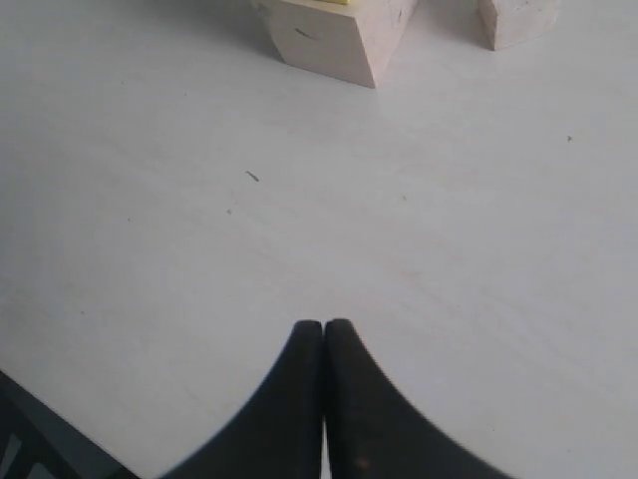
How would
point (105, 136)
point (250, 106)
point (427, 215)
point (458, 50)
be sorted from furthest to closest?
point (105, 136) → point (250, 106) → point (458, 50) → point (427, 215)

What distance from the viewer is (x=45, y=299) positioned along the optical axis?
39.3 cm

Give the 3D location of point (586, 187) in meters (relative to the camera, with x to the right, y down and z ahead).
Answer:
(0.164, -0.020, 0.302)

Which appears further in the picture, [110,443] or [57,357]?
[57,357]

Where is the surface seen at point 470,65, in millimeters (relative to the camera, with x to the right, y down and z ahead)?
(107, -109, 348)

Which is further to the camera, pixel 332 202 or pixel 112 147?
pixel 112 147

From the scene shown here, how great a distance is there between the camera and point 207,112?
40.2 cm

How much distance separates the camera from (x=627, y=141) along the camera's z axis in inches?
11.94

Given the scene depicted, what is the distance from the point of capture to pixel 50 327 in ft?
1.261

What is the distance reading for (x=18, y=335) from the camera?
15.38 inches

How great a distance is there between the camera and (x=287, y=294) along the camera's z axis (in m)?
0.337

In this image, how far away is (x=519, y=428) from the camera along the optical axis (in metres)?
0.276

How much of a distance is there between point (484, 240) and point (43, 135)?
38.8 centimetres

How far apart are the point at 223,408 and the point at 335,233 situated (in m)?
0.138

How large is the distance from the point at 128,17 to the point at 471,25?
309mm

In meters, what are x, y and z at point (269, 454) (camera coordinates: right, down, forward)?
(-0.006, 0.031, 0.066)

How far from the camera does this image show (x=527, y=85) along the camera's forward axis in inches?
13.04

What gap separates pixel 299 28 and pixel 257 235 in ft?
0.477

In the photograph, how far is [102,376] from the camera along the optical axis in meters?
0.360

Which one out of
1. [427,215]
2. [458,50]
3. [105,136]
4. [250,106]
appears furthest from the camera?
[105,136]

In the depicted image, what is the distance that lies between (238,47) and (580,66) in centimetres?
25.8

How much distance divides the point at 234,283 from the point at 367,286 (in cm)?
9.6

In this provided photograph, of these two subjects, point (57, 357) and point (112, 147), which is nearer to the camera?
point (57, 357)
